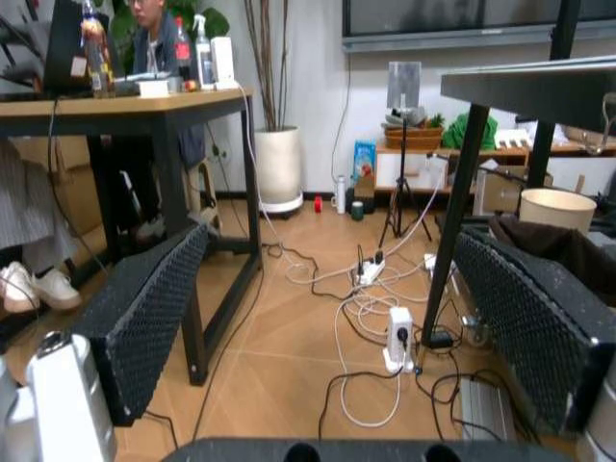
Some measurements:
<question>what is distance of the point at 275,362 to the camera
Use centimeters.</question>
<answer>116.6</answer>
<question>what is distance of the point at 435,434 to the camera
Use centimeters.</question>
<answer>91.1</answer>
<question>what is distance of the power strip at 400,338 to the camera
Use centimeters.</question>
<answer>107.4</answer>
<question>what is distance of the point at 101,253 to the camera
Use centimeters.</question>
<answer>187.0</answer>
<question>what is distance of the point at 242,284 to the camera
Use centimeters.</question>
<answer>146.6</answer>
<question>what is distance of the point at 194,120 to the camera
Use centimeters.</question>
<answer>102.1</answer>
